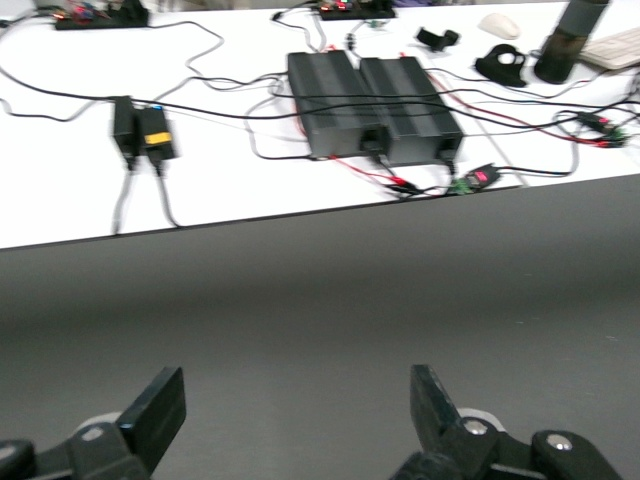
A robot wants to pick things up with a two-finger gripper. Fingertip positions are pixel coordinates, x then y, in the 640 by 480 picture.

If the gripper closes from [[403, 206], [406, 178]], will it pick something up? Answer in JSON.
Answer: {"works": true}

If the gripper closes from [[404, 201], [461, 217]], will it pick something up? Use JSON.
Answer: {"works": false, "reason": "misses"}

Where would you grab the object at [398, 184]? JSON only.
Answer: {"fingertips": [[379, 183], [433, 197]]}

